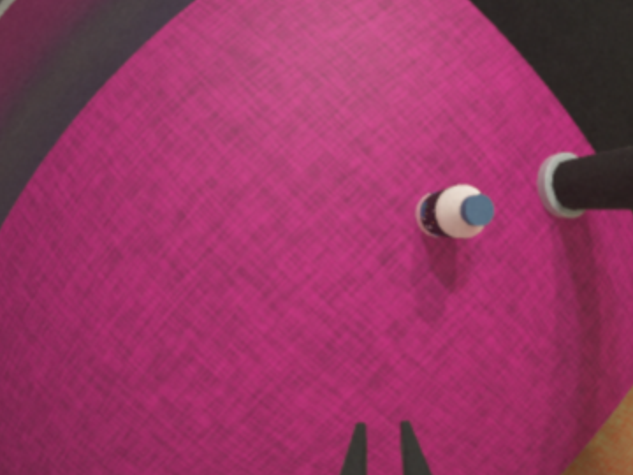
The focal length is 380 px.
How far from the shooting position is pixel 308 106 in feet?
1.395

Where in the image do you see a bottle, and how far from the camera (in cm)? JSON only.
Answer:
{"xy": [454, 211], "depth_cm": 33.8}

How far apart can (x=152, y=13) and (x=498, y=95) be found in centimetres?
52.3

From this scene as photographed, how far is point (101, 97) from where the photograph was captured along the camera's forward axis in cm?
41.4

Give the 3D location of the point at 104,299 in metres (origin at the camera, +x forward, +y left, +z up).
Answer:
(0.419, 0.267, -0.071)

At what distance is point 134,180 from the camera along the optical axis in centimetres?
41.8

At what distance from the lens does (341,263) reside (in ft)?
1.410

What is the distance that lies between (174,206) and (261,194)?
4.07 inches

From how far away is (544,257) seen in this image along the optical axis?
1.445ft

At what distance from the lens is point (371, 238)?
43.1 cm

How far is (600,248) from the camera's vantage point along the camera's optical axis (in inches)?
17.50

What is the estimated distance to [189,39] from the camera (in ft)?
1.369

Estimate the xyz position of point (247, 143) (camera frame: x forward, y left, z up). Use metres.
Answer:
(0.423, 0.082, 0.108)

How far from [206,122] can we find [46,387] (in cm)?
42.4
